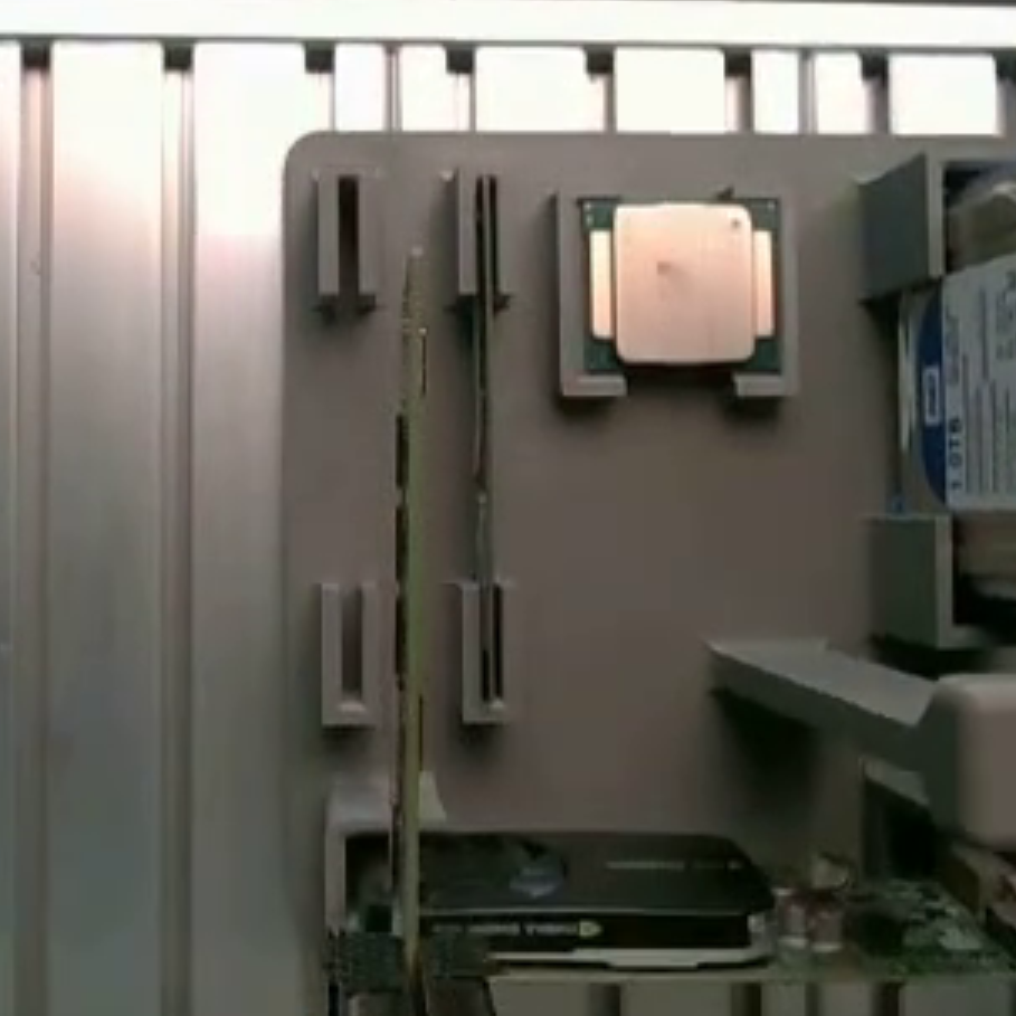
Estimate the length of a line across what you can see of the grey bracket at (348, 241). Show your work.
Physical span ≈ 3.7 cm
Edge pixels: (347, 171), (351, 312)
Span in pixels = √((351 - 347)² + (312 - 171)²) = 141 px
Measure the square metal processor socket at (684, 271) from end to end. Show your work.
Physical span ≈ 4.2 cm
Edge pixels: (684, 206), (684, 363)
Span in pixels = 363 - 206 = 157 px
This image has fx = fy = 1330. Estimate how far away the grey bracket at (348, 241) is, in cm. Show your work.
Distance = focal length · physical span / span in pixels = 1330 · 3.7 / 141 = 34.9 cm
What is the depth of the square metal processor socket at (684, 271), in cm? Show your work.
Distance = focal length · physical span / span in pixels = 1330 · 4.2 / 157 = 35.6 cm
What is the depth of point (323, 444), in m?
0.362
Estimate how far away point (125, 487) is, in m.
0.366
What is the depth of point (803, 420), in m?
0.364
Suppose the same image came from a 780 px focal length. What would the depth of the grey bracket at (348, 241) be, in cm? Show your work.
Distance = focal length · physical span / span in pixels = 780 · 3.7 / 141 = 20.5 cm
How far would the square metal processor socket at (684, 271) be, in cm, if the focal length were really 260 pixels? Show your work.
Distance = focal length · physical span / span in pixels = 260 · 4.2 / 157 = 7.0 cm
